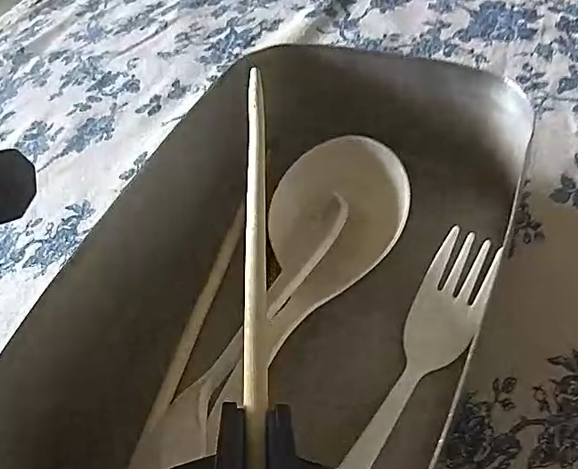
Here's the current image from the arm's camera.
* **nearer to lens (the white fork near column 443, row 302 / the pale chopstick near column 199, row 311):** the white fork
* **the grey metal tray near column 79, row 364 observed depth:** 16.9 centimeters
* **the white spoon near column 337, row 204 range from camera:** 20.4 centimeters
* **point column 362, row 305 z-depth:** 19.7 centimeters
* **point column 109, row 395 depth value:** 18.4 centimeters
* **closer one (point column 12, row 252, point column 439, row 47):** point column 12, row 252
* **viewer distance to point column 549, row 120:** 25.1 centimeters
